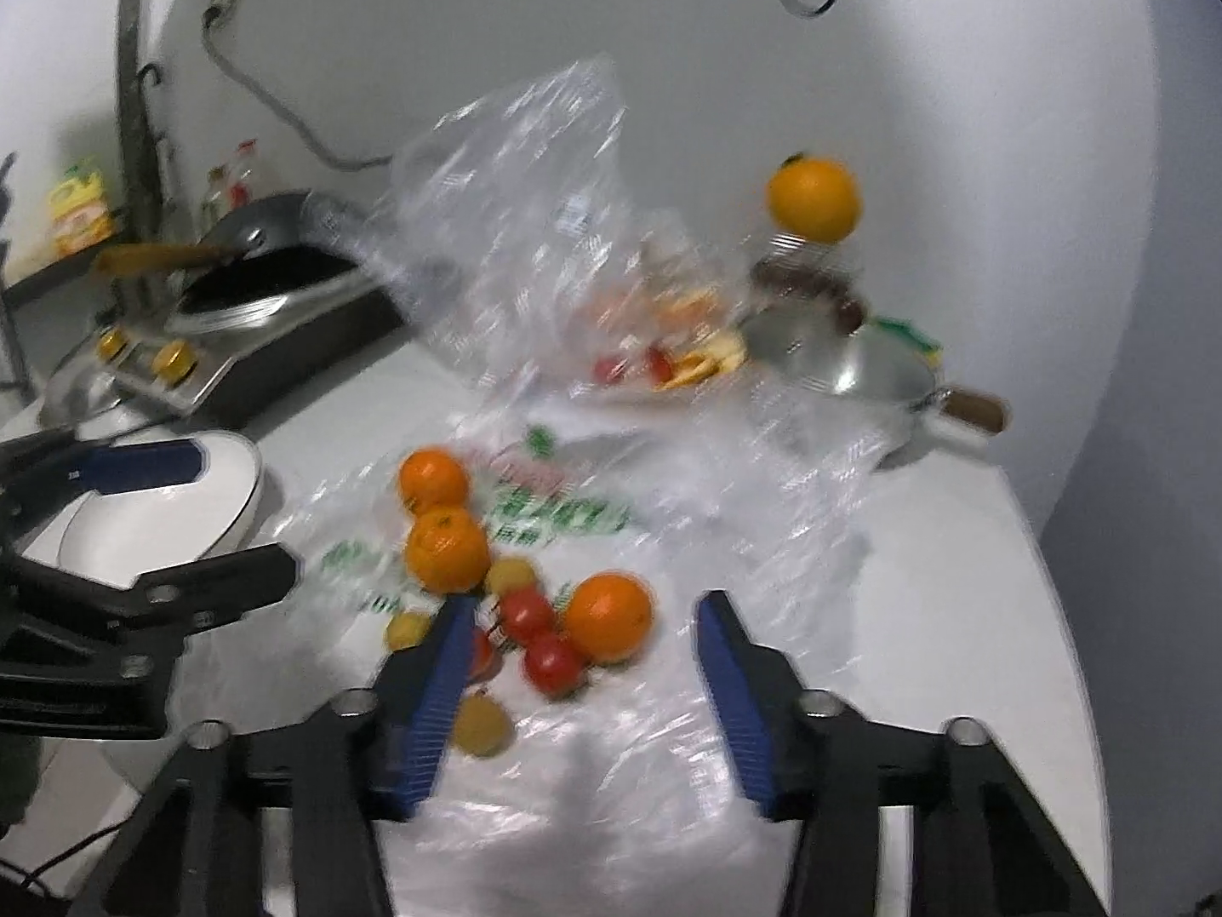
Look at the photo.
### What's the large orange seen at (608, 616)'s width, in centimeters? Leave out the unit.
3.9

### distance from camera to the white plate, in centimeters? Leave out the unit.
29.0

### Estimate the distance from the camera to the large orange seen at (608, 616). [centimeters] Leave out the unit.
21.0

